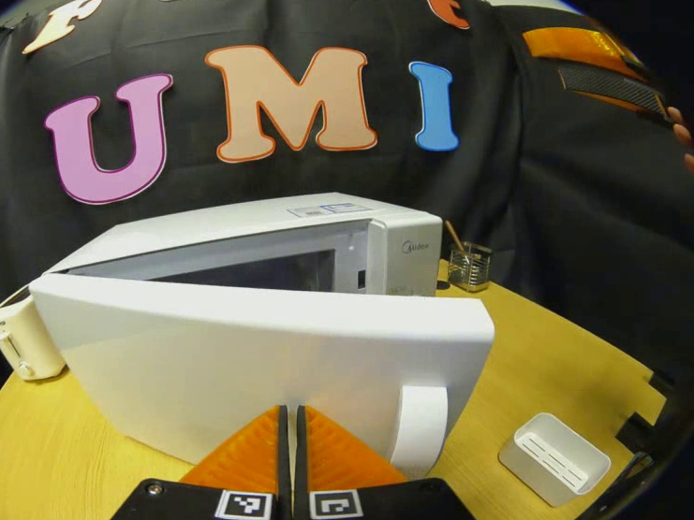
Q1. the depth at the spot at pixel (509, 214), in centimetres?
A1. About 90.4 cm.

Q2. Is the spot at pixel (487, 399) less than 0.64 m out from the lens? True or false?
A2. True.

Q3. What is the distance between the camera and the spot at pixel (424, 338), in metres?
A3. About 0.118 m.

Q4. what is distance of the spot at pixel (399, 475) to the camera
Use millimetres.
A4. About 79 mm.

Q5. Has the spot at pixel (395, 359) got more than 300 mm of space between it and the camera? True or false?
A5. False.

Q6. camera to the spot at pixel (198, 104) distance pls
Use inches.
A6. About 18.3 in.

